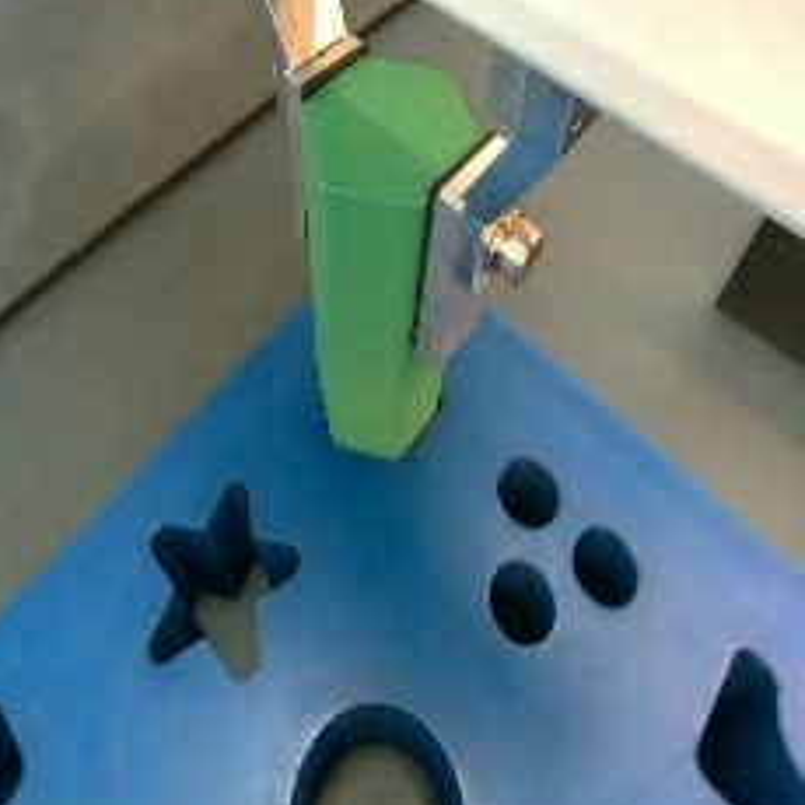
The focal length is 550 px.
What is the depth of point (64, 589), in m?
0.160
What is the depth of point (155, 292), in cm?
27.5
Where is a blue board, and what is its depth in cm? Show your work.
Pixel: (533, 603)
Endpoints: (47, 567), (792, 567)
Size in the image = 792 - 47 = 745 px
Actual size: about 21.7 cm
Depth = focal length * actual size / size in the image = 550 * 21.7 / 745 = 16.0 cm
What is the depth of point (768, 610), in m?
0.149
